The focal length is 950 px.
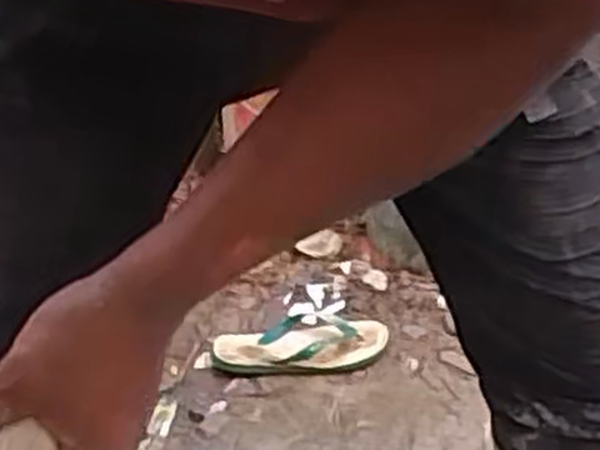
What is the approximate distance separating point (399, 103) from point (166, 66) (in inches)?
9.02

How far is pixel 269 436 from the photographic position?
1294mm

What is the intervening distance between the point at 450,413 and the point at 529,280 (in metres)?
0.719

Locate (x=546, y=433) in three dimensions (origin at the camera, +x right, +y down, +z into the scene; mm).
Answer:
(202, 170, 773)

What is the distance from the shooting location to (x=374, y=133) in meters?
0.452

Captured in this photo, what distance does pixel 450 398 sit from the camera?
1370 millimetres

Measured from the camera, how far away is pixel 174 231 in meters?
0.475

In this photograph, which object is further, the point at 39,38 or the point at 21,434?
the point at 39,38

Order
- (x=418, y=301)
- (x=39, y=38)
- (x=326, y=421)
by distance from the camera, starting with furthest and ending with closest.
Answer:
(x=418, y=301) → (x=326, y=421) → (x=39, y=38)

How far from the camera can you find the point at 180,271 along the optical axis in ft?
1.547

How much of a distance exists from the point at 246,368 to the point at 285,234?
0.961 m

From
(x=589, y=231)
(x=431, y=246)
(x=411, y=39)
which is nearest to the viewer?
(x=411, y=39)

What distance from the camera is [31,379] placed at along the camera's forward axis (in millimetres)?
462

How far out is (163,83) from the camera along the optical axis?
63.0cm

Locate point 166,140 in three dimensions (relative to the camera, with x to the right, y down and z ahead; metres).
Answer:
(-0.090, -0.057, 0.647)

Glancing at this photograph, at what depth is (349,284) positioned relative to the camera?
5.125ft

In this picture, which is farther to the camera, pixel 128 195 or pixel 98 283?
pixel 128 195

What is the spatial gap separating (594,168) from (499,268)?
3.80 inches

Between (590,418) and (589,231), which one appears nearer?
(589,231)

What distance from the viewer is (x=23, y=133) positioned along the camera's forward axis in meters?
0.617

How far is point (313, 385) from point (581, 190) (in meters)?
0.780

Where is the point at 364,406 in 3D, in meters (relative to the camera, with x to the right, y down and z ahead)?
(0.092, 0.258, 1.351)

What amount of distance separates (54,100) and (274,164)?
0.211 m
